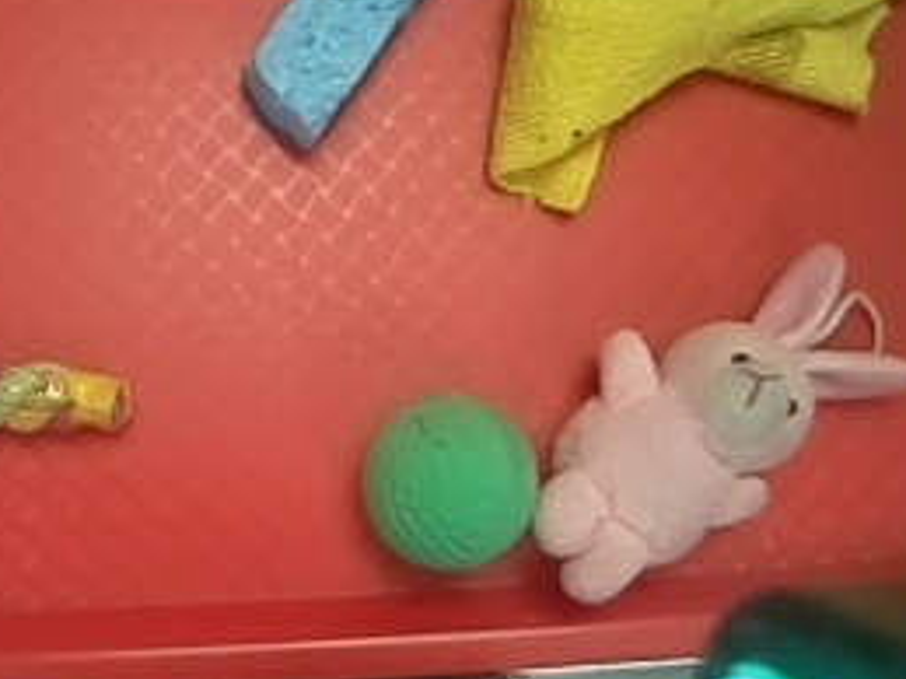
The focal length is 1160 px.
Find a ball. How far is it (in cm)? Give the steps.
Location: (449, 477)
Edge pixels: (451, 393), (451, 572)
Span in pixels = 572 - 393 = 179 px
True span ≈ 4.0 cm
Distance = focal length · true span / span in pixels = 1160 · 4.0 / 179 = 25.9 cm
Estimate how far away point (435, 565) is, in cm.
26.2
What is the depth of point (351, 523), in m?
0.288
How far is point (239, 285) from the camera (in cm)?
29.2
